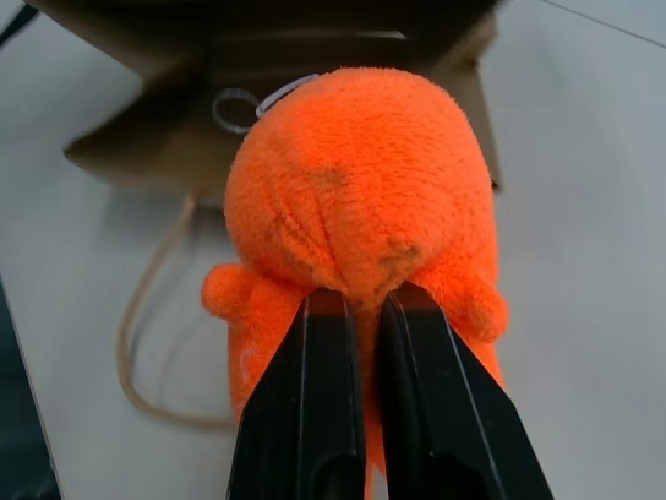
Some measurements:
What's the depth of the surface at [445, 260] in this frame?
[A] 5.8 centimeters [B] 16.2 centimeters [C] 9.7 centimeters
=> C
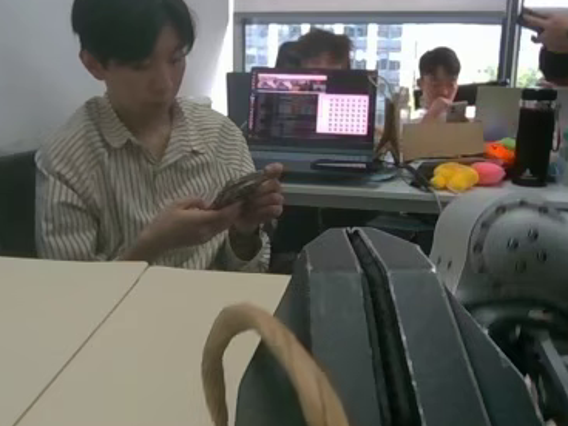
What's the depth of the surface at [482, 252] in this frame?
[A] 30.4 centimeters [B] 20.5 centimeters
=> A
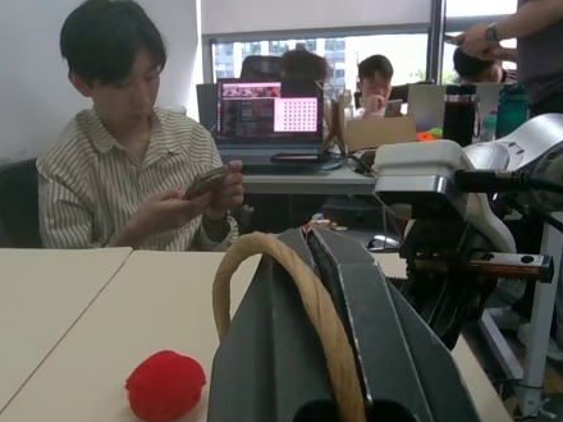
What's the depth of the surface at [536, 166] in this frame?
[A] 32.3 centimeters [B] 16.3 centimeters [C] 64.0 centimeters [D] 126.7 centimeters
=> A
